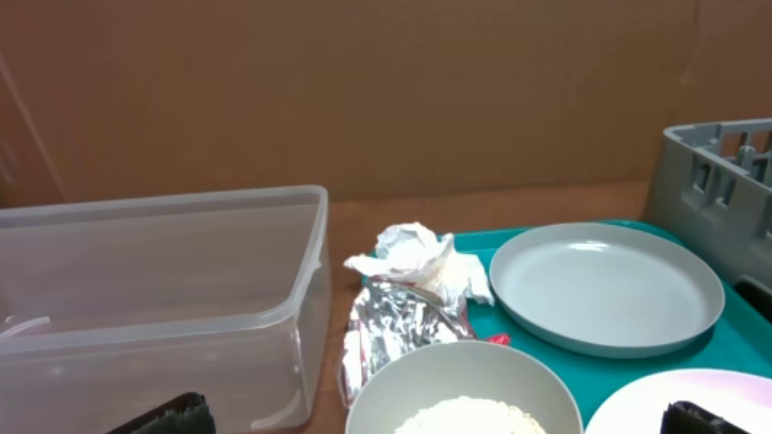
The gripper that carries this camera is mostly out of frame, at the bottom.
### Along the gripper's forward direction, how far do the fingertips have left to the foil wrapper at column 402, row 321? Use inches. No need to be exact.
~8 inches

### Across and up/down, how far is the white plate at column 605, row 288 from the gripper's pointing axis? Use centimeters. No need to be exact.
15 centimeters right and 14 centimeters down

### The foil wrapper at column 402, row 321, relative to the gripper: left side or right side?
left

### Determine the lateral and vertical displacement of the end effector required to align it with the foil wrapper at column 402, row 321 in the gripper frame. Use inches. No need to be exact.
1 inch left, then 4 inches down

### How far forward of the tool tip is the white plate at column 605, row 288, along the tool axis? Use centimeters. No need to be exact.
~29 centimeters

